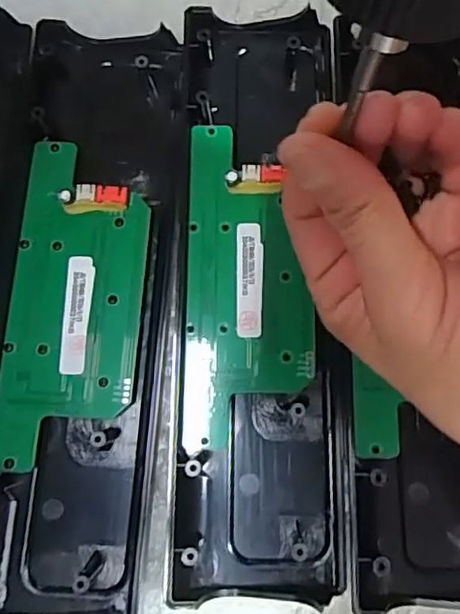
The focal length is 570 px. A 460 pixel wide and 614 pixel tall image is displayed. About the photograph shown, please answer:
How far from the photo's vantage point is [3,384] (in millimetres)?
243

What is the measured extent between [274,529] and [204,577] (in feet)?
0.11

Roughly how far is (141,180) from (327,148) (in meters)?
0.14

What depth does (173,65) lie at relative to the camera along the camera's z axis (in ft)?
0.87

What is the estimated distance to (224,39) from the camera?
26.3cm

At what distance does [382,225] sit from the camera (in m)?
0.14

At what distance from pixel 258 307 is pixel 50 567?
0.13 meters

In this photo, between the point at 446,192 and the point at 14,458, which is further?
the point at 14,458

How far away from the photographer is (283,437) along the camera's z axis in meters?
0.24

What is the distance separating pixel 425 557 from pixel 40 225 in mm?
212

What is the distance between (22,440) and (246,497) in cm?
9.3

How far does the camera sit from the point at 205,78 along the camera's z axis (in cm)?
26.4

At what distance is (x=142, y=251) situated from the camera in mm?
250

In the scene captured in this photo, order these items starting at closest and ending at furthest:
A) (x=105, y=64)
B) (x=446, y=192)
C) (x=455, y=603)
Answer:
(x=446, y=192) → (x=455, y=603) → (x=105, y=64)

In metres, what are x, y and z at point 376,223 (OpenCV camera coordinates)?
(0.038, -0.022, 0.144)

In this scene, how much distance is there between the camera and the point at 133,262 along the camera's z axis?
249mm

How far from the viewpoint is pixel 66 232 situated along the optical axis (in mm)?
250

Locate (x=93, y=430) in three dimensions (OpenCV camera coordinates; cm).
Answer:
(-5.6, 5.0, 24.6)

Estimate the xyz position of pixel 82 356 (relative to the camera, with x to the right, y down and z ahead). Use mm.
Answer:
(-61, 20, 243)

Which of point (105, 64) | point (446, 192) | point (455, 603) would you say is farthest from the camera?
point (105, 64)

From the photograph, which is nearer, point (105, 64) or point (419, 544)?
point (419, 544)

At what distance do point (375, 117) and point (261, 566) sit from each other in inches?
7.13
